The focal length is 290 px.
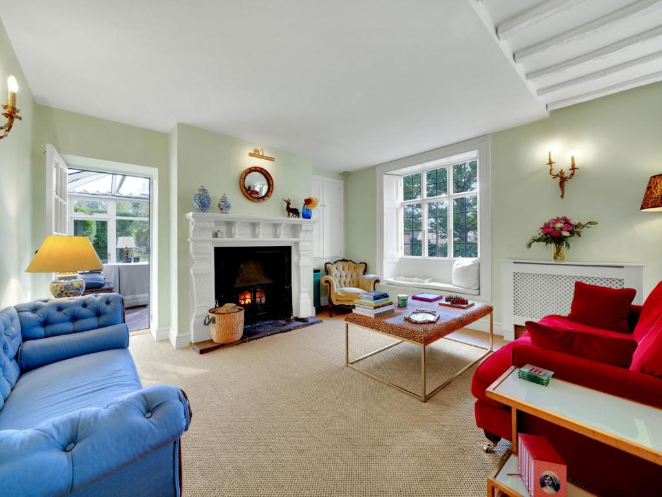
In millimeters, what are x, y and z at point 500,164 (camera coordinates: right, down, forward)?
(2143, -1065, 3643)

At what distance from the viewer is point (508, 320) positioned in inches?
134

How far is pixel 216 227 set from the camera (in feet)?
11.7

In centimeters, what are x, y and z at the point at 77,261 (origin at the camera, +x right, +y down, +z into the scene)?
(-188, 10, 214)

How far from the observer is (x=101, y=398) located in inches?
54.7

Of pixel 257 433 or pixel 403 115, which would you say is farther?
pixel 403 115

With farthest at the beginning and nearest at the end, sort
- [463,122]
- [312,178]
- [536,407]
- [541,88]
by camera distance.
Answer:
[312,178], [463,122], [541,88], [536,407]

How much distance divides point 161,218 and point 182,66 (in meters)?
1.89

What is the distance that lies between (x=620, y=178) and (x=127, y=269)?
7.00 meters

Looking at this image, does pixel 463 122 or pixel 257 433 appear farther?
pixel 463 122

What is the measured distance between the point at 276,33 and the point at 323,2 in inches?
16.2

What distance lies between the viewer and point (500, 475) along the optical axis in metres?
1.17

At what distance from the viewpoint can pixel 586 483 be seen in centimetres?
124

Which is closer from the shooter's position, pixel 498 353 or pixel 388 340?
pixel 498 353

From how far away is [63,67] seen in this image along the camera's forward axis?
7.57 ft

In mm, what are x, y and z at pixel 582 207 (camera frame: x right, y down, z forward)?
(2681, -437, 3072)

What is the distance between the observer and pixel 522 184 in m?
3.47

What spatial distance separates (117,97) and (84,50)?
0.69 metres

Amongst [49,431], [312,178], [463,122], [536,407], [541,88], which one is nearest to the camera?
[49,431]

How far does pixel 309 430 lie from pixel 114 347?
4.90 ft

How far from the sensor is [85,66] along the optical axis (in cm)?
230

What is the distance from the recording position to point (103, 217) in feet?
18.6

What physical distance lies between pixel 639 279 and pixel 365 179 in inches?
149
